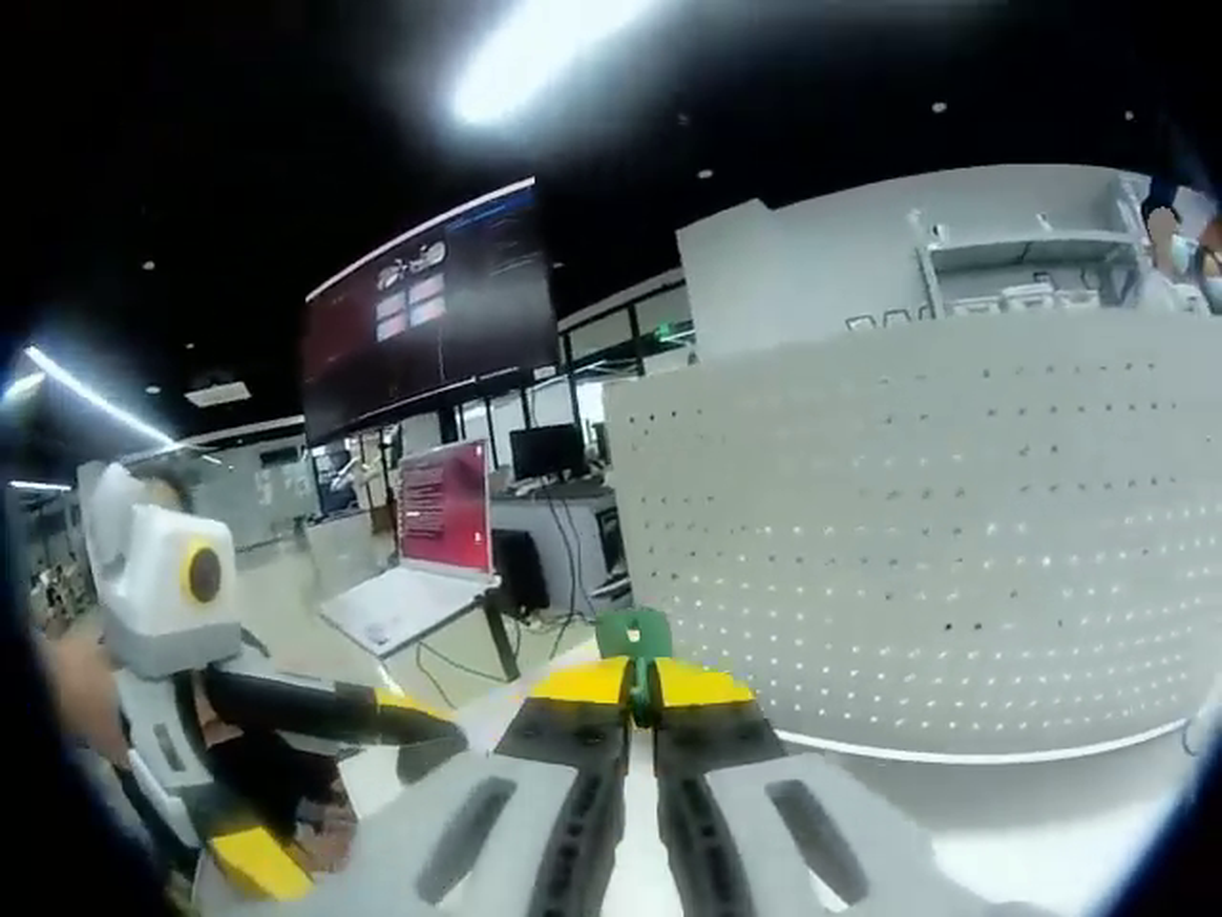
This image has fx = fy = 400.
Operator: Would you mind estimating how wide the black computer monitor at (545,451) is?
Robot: 35.6 cm
